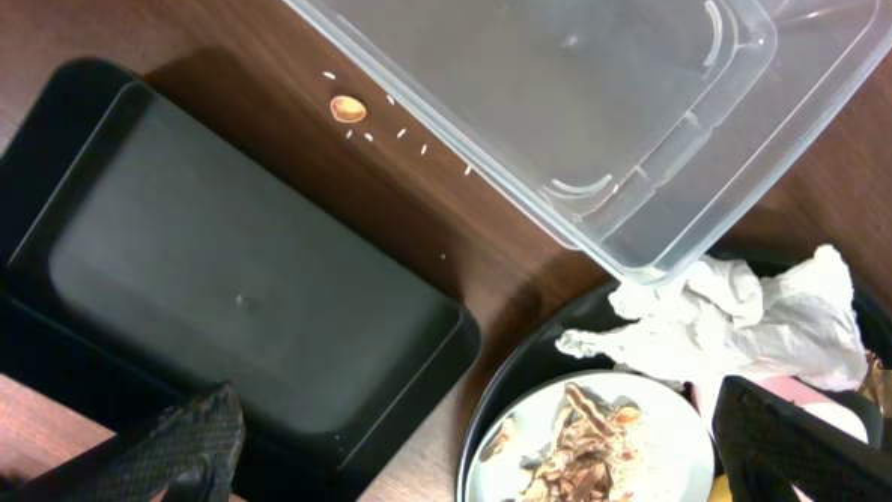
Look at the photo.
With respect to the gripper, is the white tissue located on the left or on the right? right
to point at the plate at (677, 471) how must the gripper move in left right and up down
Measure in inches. right by 5.8 in; down by 9.9 in
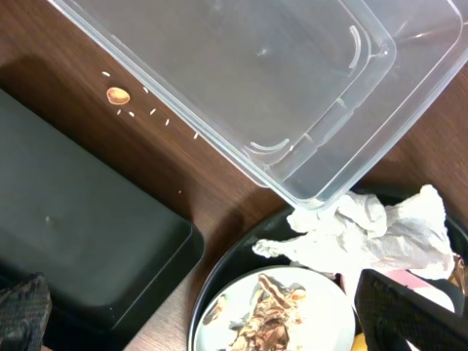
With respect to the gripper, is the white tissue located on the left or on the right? right
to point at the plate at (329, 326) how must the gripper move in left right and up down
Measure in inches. right by 5.7 in; down by 9.7 in
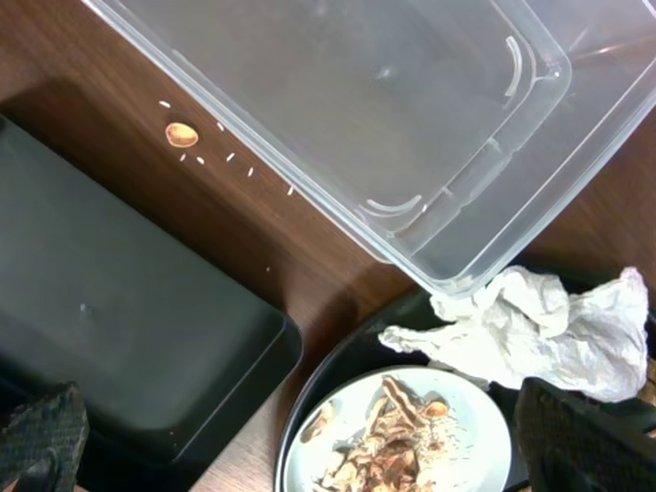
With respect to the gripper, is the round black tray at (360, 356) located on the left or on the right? right
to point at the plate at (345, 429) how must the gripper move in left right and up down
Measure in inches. right by 1.3 in; down by 8.5 in
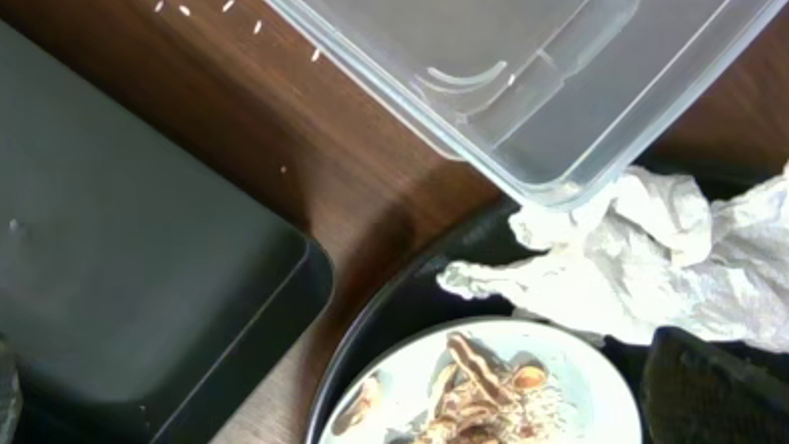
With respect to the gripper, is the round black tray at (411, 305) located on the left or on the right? right
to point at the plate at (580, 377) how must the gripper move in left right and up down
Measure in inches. right by 5.4 in; down by 8.1 in
